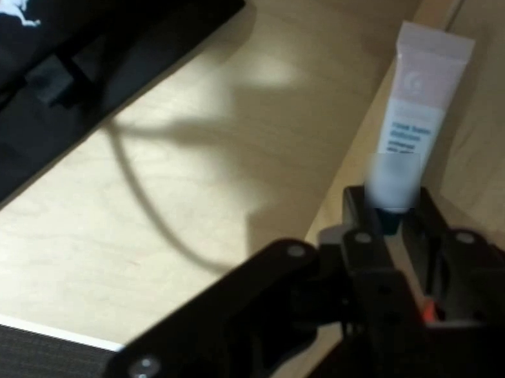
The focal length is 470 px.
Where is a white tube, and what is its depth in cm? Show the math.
Position in the image: (421, 89)
Opposite edges: (385, 210), (439, 30)
Apparent size = sqrt((439 - 385)^2 + (210 - 30)^2) = 188 px
Physical size: about 5.8 cm
Distance from the camera = focal length * physical size / apparent size = 470 * 5.8 / 188 = 14.5 cm
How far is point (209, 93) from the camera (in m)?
0.221
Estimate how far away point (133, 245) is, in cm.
24.3
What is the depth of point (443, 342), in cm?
9.1
